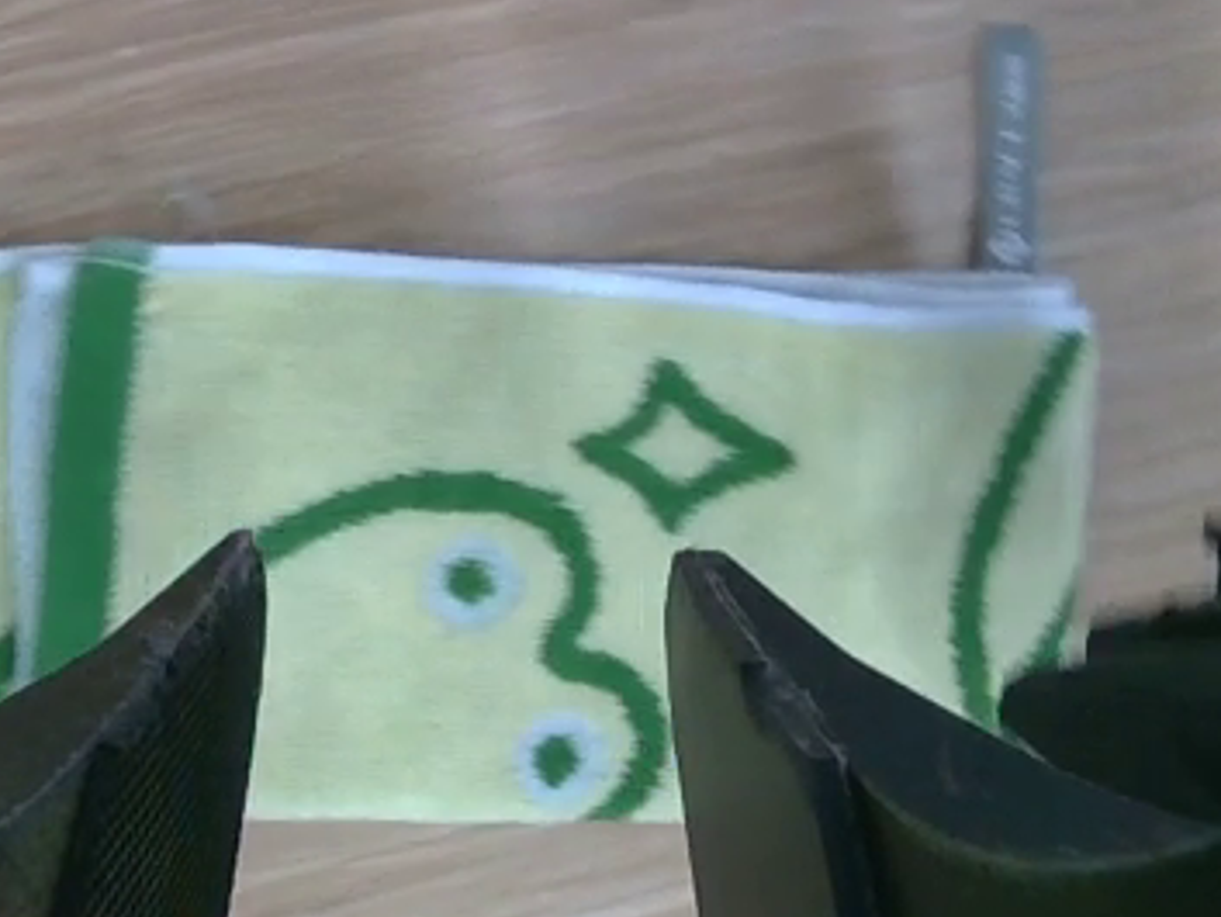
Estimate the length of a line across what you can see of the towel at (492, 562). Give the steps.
Physical span ~ 12.1 cm
Endpoints: (482, 818), (504, 265)
Span in the image = sqrt((504 - 482)**2 + (818 - 265)**2) = 553 px
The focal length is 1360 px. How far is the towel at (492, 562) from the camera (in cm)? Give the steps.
Depth = focal length * physical span / span in the image = 1360 * 12.1 / 553 = 29.8 cm
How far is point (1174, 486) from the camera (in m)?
0.326
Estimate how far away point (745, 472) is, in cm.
29.7
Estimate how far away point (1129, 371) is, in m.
0.321
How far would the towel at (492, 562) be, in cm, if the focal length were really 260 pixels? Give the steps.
Depth = focal length * physical span / span in the image = 260 * 12.1 / 553 = 5.7 cm
